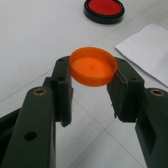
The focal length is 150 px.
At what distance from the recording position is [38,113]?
2.51 inches

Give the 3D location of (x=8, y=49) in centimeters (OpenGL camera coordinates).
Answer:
(-9.9, 4.5, -19.5)

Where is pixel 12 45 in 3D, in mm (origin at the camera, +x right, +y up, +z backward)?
(-95, 52, -200)

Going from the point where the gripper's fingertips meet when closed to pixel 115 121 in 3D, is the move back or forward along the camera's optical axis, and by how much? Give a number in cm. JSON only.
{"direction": "forward", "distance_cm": 4.9}

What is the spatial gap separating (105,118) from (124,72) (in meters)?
0.078

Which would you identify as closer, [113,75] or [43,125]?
[43,125]

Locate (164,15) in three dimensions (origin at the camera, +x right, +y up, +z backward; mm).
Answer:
(152, 130, -288)

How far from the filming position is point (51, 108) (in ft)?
0.218

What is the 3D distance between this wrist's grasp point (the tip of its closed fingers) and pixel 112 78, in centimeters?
1.9

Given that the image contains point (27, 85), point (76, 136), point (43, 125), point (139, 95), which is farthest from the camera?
point (27, 85)

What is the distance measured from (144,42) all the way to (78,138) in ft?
0.572

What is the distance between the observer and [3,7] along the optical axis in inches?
9.67

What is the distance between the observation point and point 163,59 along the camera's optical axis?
217 mm

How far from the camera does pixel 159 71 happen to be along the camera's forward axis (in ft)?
0.662

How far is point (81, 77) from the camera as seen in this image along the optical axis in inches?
3.77

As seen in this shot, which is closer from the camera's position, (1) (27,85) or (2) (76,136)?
(2) (76,136)

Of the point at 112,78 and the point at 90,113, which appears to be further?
the point at 90,113

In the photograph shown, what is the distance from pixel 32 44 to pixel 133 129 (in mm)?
164

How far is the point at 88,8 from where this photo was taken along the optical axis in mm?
246

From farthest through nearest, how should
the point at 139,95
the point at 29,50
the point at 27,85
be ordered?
the point at 29,50 → the point at 27,85 → the point at 139,95

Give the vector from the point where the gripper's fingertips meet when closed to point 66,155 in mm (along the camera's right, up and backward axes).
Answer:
(-18, -67, -26)

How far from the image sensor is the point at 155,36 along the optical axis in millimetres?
244

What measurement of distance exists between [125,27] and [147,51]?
0.061 meters

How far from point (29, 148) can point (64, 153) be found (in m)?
0.094

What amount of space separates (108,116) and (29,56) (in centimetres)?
12.3

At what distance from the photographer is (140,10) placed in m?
0.288

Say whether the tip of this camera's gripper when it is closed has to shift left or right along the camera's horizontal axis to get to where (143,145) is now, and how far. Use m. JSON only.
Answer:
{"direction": "right", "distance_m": 0.028}
